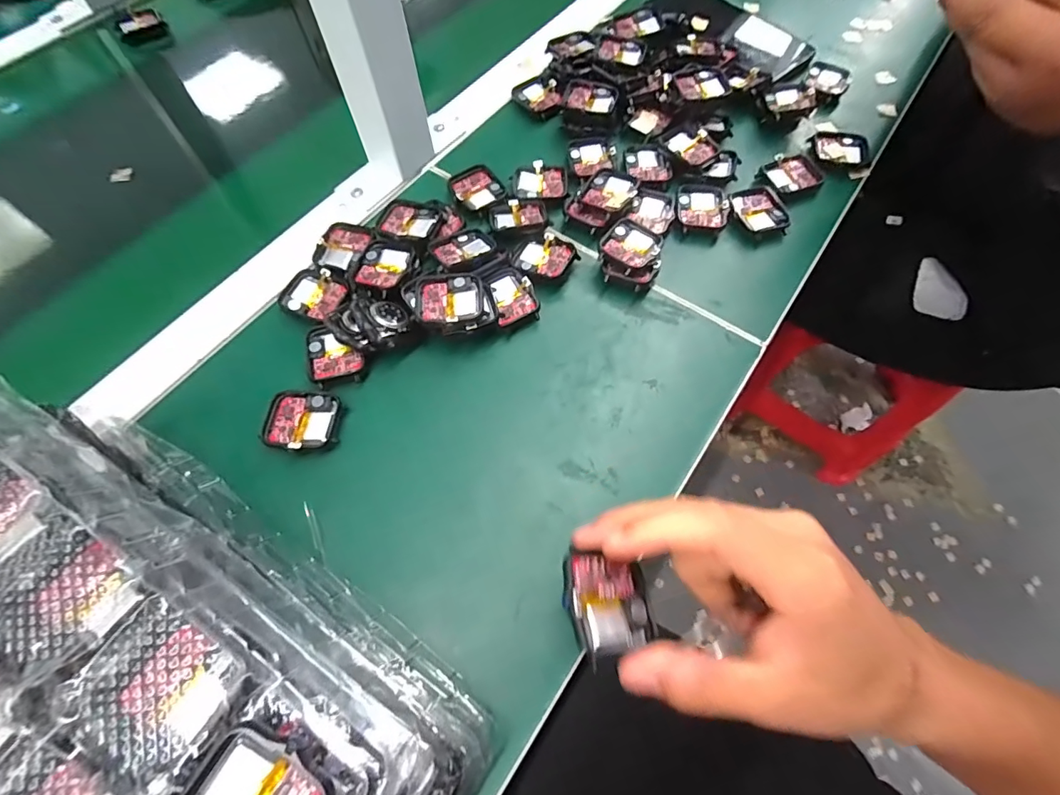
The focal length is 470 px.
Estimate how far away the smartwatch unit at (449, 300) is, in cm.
30.3
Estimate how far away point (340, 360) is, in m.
0.303
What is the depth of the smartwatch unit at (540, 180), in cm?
37.2
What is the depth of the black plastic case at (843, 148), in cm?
39.0
